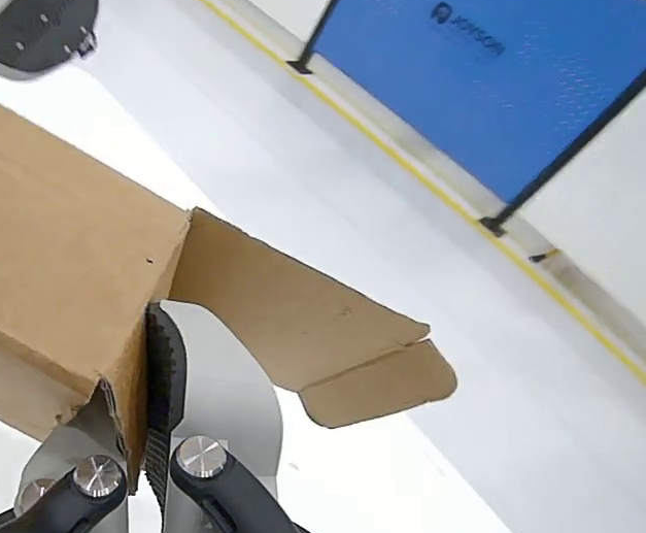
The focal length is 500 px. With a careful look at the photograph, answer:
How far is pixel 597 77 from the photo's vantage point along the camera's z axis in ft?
8.560

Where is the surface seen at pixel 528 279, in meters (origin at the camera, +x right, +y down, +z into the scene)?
(0.943, 0.073, 2.688)

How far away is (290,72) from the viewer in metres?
3.015

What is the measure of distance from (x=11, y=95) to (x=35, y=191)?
50.0cm

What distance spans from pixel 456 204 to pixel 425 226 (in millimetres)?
440

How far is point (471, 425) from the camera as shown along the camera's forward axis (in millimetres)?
1679

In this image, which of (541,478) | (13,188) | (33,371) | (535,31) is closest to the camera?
(33,371)

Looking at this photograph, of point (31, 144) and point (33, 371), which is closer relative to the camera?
point (33, 371)

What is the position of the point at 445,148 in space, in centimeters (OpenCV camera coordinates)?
(62.5, -62.9, 303.0)

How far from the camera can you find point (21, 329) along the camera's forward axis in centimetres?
7.0

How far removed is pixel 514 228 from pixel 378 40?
1.249 metres

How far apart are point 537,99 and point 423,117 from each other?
545 millimetres

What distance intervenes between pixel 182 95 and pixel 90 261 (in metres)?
2.323

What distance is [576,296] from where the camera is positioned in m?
2.857

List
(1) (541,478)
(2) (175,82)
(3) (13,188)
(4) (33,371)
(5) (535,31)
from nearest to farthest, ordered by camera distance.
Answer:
1. (4) (33,371)
2. (3) (13,188)
3. (1) (541,478)
4. (2) (175,82)
5. (5) (535,31)

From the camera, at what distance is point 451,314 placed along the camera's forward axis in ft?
6.830

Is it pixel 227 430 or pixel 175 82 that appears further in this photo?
pixel 175 82

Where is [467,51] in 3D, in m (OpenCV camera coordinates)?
(0.679, -1.060, 2.821)

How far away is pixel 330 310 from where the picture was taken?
14.9 centimetres

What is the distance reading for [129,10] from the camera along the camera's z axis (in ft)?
8.409

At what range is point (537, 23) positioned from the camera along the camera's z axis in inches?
104.18

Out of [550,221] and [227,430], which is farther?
[550,221]

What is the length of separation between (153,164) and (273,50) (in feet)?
9.271
